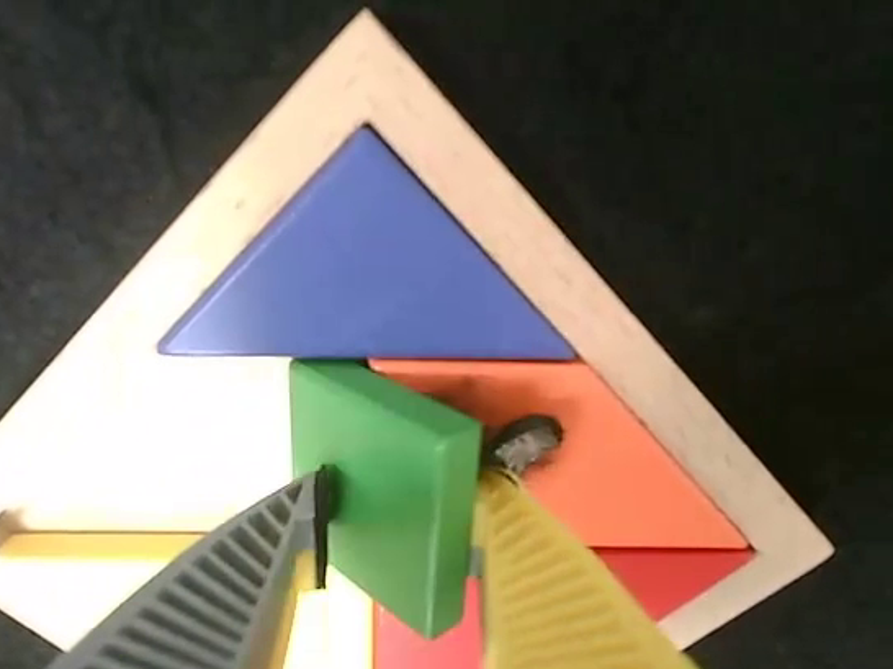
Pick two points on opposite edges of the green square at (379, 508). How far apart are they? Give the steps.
Physical span ~ 3.6 cm
Endpoints: (374, 599), (387, 379)
Span in the image = sqrt((387 - 374)**2 + (599 - 379)**2) = 220 px
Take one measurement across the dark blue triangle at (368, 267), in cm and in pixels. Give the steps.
Physical span ~ 3.5 cm
Endpoints: (367, 356), (370, 127)
Span in the image = sqrt((370 - 367)**2 + (356 - 127)**2) = 229 px
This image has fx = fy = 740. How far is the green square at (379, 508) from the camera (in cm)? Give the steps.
Distance from the camera = focal length * physical span / span in the image = 740 * 3.6 / 220 = 12.1 cm
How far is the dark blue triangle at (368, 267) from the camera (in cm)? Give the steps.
Distance from the camera = focal length * physical span / span in the image = 740 * 3.5 / 229 = 11.3 cm
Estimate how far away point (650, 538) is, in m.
0.134
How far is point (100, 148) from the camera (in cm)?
10.8
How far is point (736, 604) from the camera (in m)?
0.140
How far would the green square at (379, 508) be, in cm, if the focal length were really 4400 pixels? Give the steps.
Distance from the camera = focal length * physical span / span in the image = 4400 * 3.6 / 220 = 72.0 cm
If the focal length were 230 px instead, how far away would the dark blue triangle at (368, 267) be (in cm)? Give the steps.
Distance from the camera = focal length * physical span / span in the image = 230 * 3.5 / 229 = 3.5 cm
